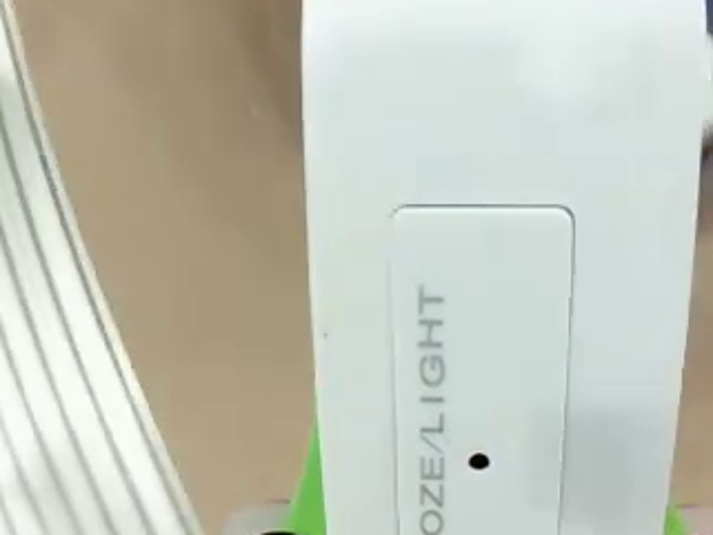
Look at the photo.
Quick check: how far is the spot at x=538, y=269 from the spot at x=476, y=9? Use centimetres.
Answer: 2.9 cm
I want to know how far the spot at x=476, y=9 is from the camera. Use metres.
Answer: 0.079 m
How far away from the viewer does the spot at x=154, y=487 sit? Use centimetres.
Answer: 63.4 cm
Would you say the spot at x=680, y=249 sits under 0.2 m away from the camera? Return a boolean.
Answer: True
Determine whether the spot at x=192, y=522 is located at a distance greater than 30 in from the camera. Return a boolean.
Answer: False
